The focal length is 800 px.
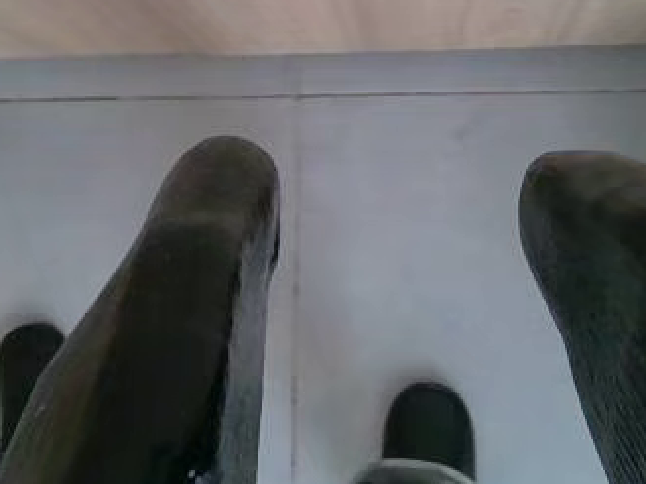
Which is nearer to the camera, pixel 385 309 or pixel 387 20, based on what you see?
pixel 387 20

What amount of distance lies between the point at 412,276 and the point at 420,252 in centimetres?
2.1

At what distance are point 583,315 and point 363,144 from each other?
0.592 meters

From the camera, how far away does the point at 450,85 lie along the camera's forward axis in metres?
0.657

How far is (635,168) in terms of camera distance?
0.275ft

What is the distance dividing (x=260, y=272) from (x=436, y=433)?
58.0 cm

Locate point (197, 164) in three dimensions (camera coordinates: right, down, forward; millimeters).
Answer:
(-14, -9, 90)

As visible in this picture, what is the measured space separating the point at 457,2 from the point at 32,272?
0.458m

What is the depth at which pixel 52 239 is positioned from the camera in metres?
0.710

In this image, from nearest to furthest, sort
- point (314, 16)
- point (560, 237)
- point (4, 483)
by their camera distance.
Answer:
point (4, 483) → point (560, 237) → point (314, 16)

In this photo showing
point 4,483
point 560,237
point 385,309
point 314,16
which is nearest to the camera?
point 4,483

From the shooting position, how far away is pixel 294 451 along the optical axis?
0.681 metres

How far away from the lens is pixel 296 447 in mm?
680

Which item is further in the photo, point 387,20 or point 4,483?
point 387,20

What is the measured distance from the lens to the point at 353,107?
0.671m

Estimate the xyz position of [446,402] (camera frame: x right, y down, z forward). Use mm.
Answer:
(98, 126, 653)

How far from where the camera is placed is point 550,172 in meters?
0.093

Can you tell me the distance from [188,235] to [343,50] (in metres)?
0.541

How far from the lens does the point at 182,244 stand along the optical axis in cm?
7.0

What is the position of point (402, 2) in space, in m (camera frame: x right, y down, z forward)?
(0.048, -0.146, 0.467)

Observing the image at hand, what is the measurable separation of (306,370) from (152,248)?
0.619 meters

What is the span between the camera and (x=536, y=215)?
0.096 meters
